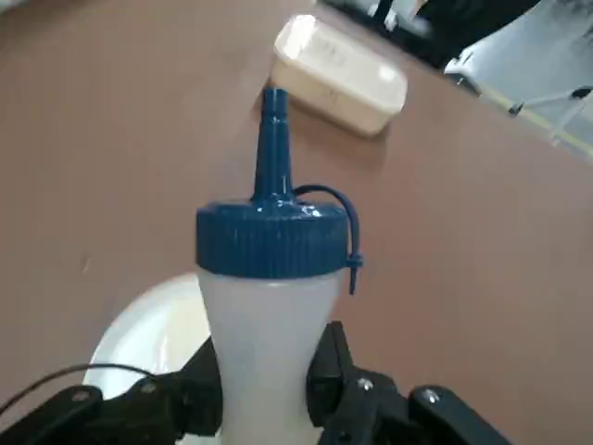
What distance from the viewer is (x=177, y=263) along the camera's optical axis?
1.090ft

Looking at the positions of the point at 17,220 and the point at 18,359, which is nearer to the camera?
the point at 18,359

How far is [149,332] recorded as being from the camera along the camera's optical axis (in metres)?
0.283

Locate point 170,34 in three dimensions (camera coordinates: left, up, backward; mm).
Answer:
(181, 268, -498)

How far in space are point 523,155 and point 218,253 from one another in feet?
2.541

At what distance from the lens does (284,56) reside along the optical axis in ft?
1.506

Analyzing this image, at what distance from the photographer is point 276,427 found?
0.110 m

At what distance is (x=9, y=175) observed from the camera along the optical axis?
0.318 m

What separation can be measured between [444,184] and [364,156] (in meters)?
0.139

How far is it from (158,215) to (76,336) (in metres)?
0.128

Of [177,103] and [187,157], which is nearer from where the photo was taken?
[187,157]

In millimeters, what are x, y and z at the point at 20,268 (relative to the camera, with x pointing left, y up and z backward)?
(222, -34, -283)

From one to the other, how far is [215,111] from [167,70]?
0.279ft

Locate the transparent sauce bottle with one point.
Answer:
[270,319]

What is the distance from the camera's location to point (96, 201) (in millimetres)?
335

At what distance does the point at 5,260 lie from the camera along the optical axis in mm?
282

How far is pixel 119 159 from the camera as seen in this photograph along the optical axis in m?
0.367

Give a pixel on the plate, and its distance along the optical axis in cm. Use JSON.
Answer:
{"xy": [153, 338], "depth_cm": 28.2}

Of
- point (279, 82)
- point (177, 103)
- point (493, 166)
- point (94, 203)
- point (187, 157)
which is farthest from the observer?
point (493, 166)
